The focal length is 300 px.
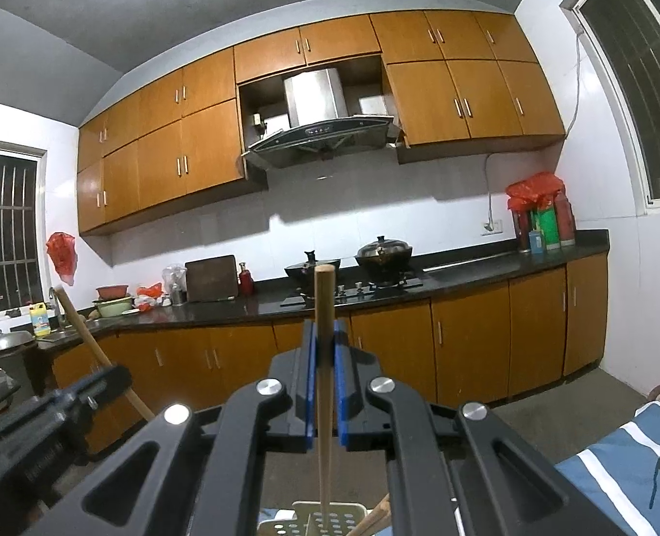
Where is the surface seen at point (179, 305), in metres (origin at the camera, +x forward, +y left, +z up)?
(1.954, 1.085, -0.281)

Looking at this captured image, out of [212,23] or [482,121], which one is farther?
[212,23]

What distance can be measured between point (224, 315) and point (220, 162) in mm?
881

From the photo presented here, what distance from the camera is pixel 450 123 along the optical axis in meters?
1.418

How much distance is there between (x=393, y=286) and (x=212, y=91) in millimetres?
1613

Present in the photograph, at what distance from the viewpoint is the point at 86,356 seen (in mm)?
1270

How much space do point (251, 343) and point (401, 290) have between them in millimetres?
791

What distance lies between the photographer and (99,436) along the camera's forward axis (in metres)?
1.173

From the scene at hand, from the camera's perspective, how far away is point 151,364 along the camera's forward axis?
5.098 ft

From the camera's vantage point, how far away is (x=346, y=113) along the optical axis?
154.9cm

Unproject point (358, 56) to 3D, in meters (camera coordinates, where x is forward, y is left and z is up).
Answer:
(1.437, -0.177, 1.245)

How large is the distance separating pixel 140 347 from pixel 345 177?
171.9 centimetres

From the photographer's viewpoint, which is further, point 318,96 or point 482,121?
point 318,96

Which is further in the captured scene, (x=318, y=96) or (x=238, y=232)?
(x=238, y=232)

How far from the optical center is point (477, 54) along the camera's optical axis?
52.44 inches

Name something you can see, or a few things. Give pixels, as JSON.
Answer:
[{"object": "holder", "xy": [312, 529]}]

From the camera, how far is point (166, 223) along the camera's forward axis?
6.820ft

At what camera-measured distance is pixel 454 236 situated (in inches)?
71.78
